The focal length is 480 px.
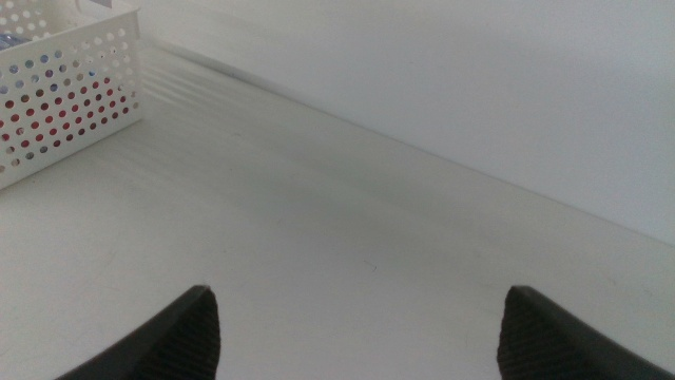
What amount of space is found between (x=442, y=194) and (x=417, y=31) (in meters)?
0.191

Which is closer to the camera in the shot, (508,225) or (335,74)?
(508,225)

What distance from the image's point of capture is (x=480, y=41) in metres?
0.518

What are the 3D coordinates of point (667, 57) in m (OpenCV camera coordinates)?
(0.297, -0.119, 0.431)

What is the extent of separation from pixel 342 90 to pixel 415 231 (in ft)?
0.837

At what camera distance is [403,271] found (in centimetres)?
45.8

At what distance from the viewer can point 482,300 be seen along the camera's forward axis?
0.435 meters

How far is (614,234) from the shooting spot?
1.664 feet

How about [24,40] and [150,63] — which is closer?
[24,40]

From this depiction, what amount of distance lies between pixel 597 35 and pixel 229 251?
0.407 m

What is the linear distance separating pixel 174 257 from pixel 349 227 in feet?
0.576

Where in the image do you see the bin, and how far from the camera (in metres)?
(64,97), 0.524 metres

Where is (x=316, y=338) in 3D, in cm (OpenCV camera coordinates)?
(-1.7, 12.5, 40.0)

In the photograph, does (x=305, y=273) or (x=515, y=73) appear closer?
(x=305, y=273)

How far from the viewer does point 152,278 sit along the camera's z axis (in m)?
0.440

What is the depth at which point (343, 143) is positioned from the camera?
0.612m

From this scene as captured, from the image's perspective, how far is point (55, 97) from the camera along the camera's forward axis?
513 millimetres

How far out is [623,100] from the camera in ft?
1.544
